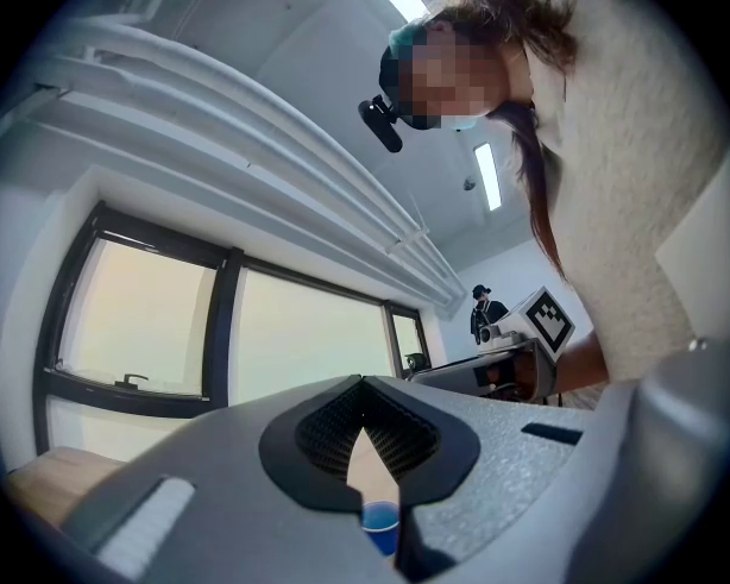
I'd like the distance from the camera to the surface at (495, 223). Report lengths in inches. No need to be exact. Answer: 118 inches
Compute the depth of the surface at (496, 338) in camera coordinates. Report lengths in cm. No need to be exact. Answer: 19 centimeters
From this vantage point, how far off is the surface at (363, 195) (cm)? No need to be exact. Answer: 108 centimeters
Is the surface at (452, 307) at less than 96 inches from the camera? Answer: No
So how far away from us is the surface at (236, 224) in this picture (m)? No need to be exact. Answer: 0.80 meters
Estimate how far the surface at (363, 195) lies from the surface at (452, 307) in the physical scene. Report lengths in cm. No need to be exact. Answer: 298 centimeters
